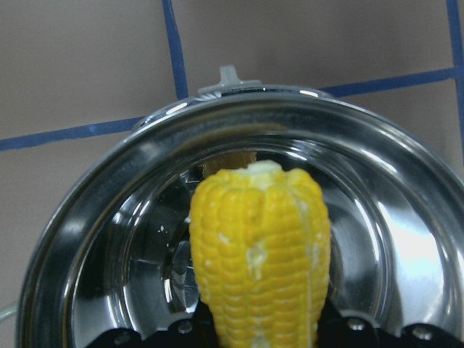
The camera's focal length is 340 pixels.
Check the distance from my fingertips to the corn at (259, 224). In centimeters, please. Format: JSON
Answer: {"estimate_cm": 7.2}
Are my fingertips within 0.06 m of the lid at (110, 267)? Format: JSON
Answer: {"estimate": false}
